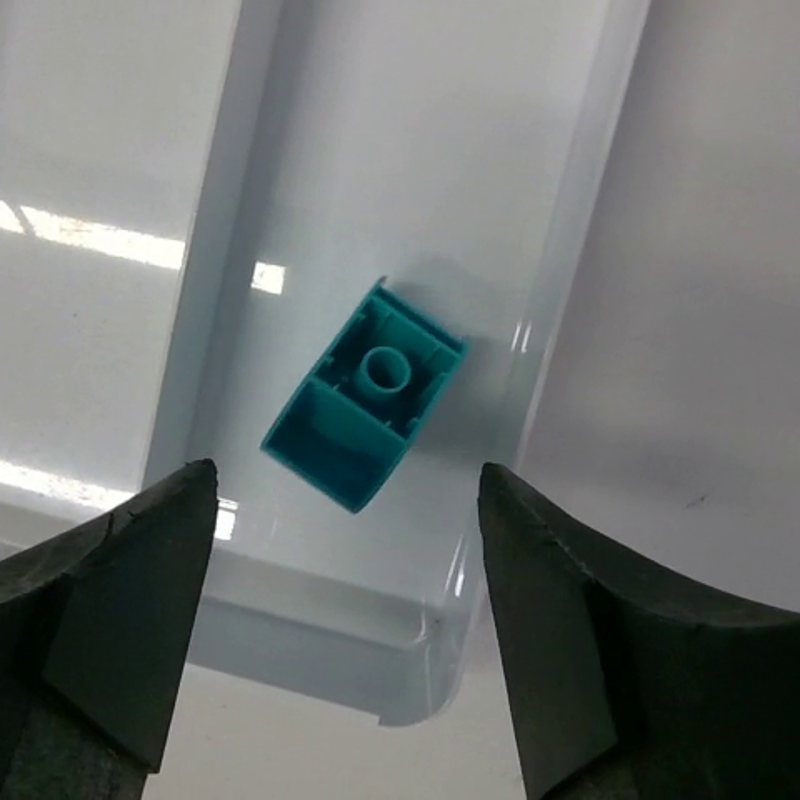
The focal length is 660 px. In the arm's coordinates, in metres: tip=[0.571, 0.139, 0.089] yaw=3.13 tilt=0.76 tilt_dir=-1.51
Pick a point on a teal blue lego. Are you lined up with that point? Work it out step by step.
Teal blue lego: pixel (357, 412)
Spot straight below the gripper: (355, 455)
Error right in the image ≈ 0.002 m
Error up in the image ≈ 0.012 m
Image right, in the arm's axes = (cos(yaw), sin(yaw)) = (cos(3.13), sin(3.13)) = (-1.000, 0.012)
Image up, in the arm's axes = (-sin(yaw), cos(yaw)) = (-0.012, -1.000)
Move = error right · image right + error up · image up = 0.002 · (-1.000, 0.012) + 0.012 · (-0.012, -1.000) = (-0.002, -0.012) m
New position = tip + move = (0.571, 0.139) + (-0.002, -0.012) = (0.569, 0.127) m
Length of the move = √((-0.002)² + (-0.012)²) = 0.012 m
Lined up (within 0.02 m)? 0.012 < 0.02, so yes
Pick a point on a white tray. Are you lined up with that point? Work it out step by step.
White tray: pixel (112, 299)
Spot straight below the gripper: (355, 455)
Error right in the image ≈ -0.082 m
Error up in the image ≈ 0.042 m
Image right, in the arm's axes = (cos(yaw), sin(yaw)) = (cos(3.13), sin(3.13)) = (-1.000, 0.012)
Image up, in the arm's axes = (-sin(yaw), cos(yaw)) = (-0.012, -1.000)
Move = error right · image right + error up · image up = -0.082 · (-1.000, 0.012) + 0.042 · (-0.012, -1.000) = (0.081, -0.043) m
New position = tip + move = (0.571, 0.139) + (0.081, -0.043) = (0.652, 0.096) m
Length of the move = √(0.081² + (-0.043)²) = 0.092 m
Lined up (within 0.02 m)? 0.092 ≥ 0.02, so no
